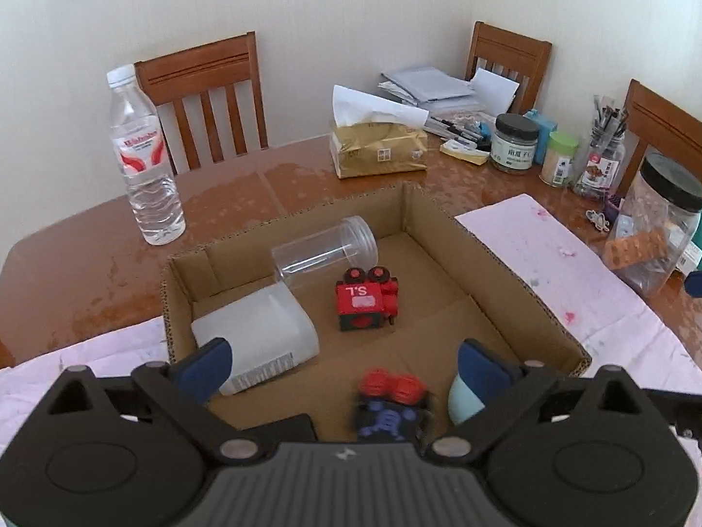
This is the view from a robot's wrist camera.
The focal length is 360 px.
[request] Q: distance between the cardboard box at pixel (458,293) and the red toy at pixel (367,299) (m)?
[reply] That's roughly 0.095 m.
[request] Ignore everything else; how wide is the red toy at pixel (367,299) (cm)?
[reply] That'd be about 5.0 cm.
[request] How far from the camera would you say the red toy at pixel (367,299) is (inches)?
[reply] Estimated at 11.2 in.
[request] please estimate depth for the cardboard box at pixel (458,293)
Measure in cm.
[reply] The depth is 32.2 cm.
